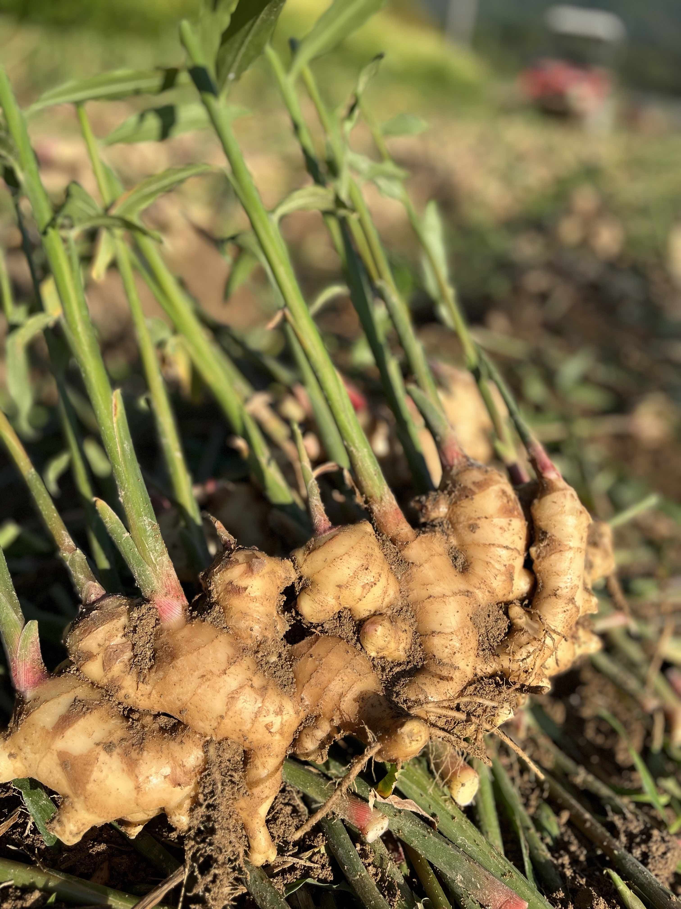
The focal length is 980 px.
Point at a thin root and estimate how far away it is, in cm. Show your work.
Location: (338, 791)
Edge pixels: (294, 842), (380, 742)
Apparent size = √((380 − 294)² + (842 − 742)²) = 132 px
Actual size ≈ 5.6 cm
Distance from the camera = focal length × actual size ÷ apparent size = 980 × 5.6 ÷ 132 = 41.6 cm
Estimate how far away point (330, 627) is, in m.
0.45
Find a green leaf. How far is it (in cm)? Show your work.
Location: (111, 87)
Edge pixels: (25, 111), (187, 74)
Apparent size = √((187 − 25)² + (111 − 74)²) = 166 px
Actual size ≈ 8.9 cm
Distance from the camera = focal length × actual size ÷ apparent size = 980 × 8.9 ÷ 166 = 52.5 cm
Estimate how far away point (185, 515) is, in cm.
51.2
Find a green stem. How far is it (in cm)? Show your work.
Location: (296, 304)
Edge pixels: (180, 28), (398, 537)
Apparent size = √((398 − 180)² + (537 − 28)²) = 554 px
Actual size ≈ 26.7 cm
Distance from the camera = focal length × actual size ÷ apparent size = 980 × 26.7 ÷ 554 = 47.2 cm
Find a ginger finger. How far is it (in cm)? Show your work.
Location: (198, 696)
Edge pixels: (93, 609), (280, 767)
Apparent size = √((280 − 93)² + (767 − 609)²) = 245 px
Actual size ≈ 10.5 cm
Distance from the camera = focal length × actual size ÷ apparent size = 980 × 10.5 ÷ 245 = 42.0 cm
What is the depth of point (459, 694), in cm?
44.5
